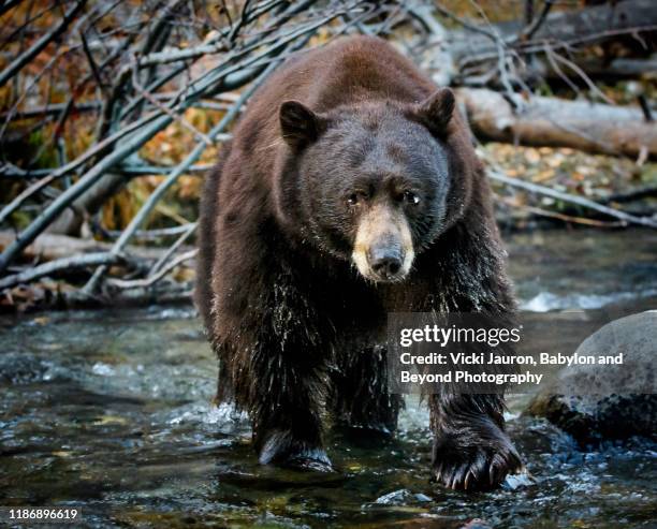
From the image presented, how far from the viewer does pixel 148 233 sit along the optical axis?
9.98m

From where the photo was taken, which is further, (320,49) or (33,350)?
(33,350)

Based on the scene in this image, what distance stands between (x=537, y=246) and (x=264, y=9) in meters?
6.87

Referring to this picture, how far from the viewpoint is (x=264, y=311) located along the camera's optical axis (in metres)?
4.96

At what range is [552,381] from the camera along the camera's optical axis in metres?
5.79

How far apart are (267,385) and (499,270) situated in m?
1.33

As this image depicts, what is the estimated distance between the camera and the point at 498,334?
4.94 m

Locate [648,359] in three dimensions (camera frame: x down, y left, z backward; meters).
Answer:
(0.49, -1.66, -5.11)

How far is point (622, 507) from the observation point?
3965mm

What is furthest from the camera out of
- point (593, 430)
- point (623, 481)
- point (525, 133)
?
point (525, 133)

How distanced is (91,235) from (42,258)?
1.14 metres

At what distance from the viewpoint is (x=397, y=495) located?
434 cm

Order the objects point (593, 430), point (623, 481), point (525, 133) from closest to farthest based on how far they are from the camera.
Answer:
point (623, 481) < point (593, 430) < point (525, 133)

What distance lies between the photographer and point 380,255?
13.9ft

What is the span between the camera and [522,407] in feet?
19.9

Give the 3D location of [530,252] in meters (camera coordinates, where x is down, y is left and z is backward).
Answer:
(-0.14, -2.37, -11.55)

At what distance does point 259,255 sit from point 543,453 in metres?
1.78

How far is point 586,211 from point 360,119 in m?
9.10

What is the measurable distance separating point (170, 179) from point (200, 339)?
5.37 ft

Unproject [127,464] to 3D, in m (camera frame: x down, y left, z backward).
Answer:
(0.98, 0.99, -4.86)

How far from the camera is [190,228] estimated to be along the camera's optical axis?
818 cm

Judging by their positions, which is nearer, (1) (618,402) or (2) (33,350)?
(1) (618,402)

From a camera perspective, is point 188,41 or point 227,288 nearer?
point 227,288
